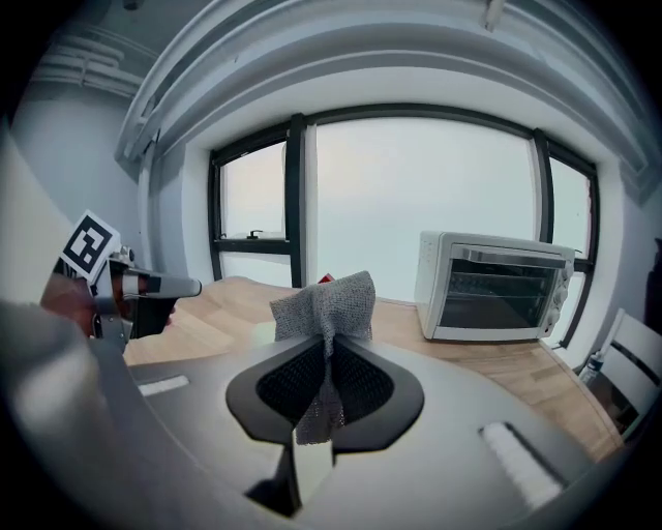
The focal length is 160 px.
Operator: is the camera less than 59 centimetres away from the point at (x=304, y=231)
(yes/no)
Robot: No
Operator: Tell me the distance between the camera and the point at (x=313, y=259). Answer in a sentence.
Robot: Looking through the camera, the point at (x=313, y=259) is about 103.7 centimetres away.
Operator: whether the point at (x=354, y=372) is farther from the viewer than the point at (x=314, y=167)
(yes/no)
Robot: No
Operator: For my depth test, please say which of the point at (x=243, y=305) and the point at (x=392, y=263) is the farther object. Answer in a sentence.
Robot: Of the point at (x=243, y=305) and the point at (x=392, y=263), the more remote from the camera is the point at (x=392, y=263).
